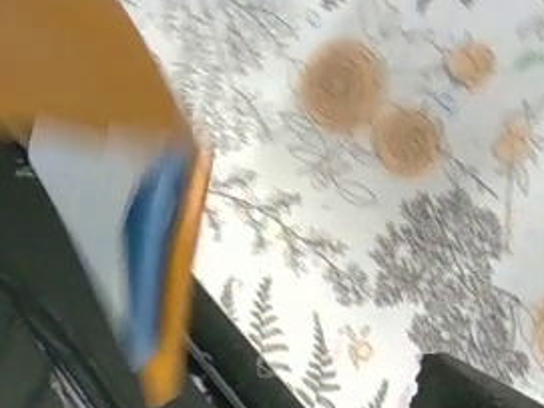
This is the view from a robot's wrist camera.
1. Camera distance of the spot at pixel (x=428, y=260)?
roughly 36.8 cm
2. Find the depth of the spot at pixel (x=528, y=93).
roughly 35.6 cm
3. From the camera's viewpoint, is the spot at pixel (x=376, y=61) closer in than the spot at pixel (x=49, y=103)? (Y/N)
N
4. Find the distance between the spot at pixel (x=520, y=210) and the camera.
roughly 35.3 cm
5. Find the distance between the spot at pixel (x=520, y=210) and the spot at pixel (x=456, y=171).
roughly 3.0 cm
